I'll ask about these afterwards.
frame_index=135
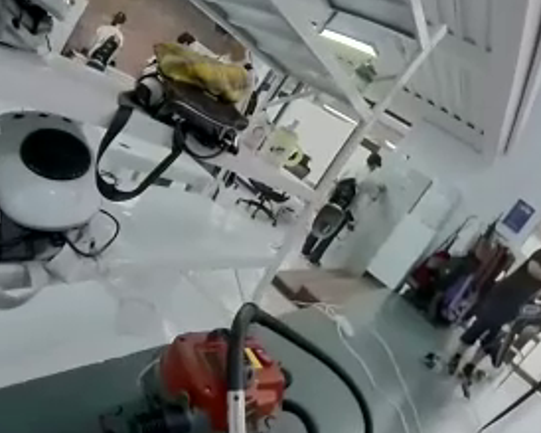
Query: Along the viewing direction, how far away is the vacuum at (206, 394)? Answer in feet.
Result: 1.6 feet
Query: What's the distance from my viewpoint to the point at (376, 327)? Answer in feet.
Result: 7.4 feet
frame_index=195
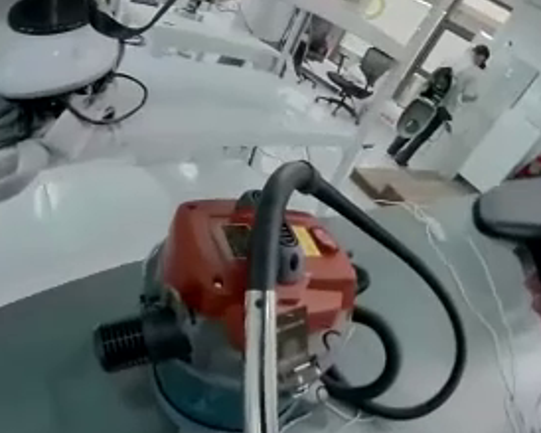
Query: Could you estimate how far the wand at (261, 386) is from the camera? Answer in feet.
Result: 0.9 feet
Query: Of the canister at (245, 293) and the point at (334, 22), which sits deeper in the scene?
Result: the point at (334, 22)
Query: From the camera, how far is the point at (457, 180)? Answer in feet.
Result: 10.5 feet
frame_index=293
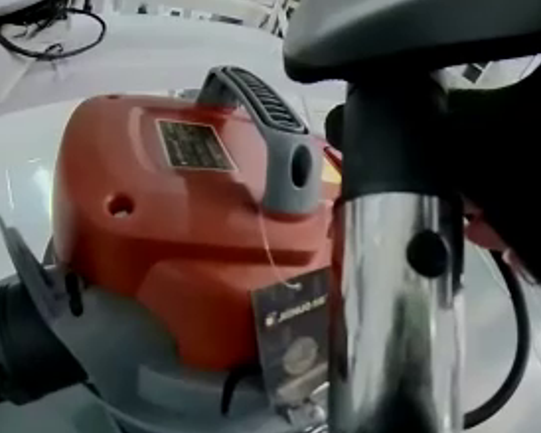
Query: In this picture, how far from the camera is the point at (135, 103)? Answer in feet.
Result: 0.7 feet
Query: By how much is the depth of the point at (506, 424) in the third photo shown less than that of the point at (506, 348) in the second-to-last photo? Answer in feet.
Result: 1.6 feet
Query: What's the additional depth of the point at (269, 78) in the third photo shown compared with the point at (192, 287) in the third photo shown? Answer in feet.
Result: 1.9 feet
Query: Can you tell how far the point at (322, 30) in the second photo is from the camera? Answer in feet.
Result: 14.6 feet
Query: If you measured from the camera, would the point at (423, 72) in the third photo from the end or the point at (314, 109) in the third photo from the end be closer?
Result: the point at (423, 72) in the third photo from the end
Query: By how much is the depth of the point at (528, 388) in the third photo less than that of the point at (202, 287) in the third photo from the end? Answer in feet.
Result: 4.1 feet
